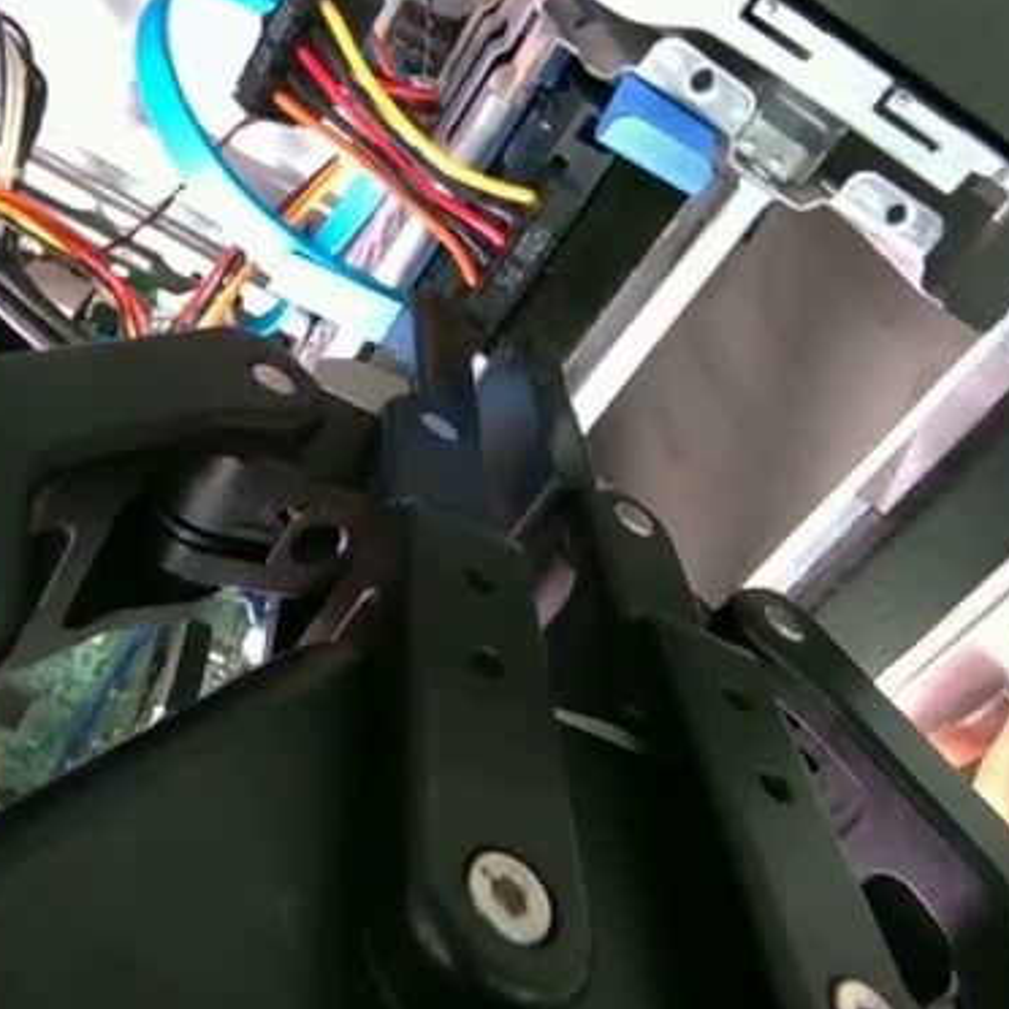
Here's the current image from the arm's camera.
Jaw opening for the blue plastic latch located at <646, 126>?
1.0 cm

